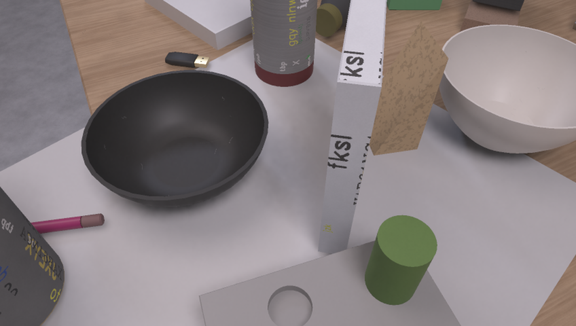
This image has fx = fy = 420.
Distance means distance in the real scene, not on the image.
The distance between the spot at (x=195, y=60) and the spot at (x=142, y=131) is 10.9 cm.
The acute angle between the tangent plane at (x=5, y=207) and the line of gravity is 0°.
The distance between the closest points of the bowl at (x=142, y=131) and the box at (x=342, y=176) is 4.7 cm.
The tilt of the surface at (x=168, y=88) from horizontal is 64°.
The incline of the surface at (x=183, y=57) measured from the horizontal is 2°.
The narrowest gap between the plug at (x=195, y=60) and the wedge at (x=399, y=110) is 15.6 cm.
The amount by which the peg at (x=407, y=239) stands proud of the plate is 4.3 cm.
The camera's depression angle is 49°.
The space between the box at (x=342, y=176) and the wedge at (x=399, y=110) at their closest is 0.9 cm.
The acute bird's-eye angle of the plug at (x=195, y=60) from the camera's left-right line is 11°.
